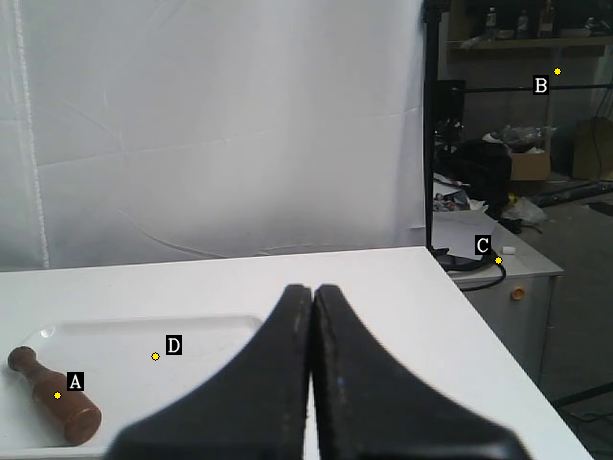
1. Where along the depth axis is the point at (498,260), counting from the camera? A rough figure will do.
It's roughly 99 centimetres from the lens.
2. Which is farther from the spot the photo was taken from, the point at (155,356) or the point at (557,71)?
The point at (557,71) is deeper.
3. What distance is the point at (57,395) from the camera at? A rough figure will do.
It's about 41 centimetres away.
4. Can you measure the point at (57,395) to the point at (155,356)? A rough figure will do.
It's about 11 centimetres.
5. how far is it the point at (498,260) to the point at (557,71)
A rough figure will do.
They're about 277 centimetres apart.
